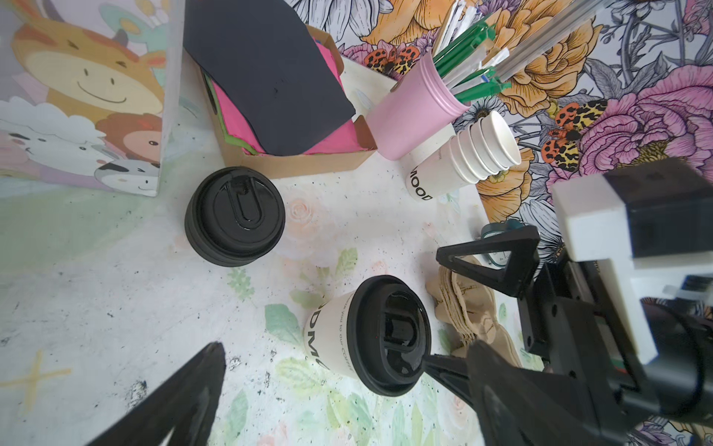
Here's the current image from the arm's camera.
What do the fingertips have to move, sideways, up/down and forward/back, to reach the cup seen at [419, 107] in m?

right by 0.114 metres, then up by 0.053 metres, then forward by 0.367 metres

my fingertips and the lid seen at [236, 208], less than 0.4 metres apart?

yes

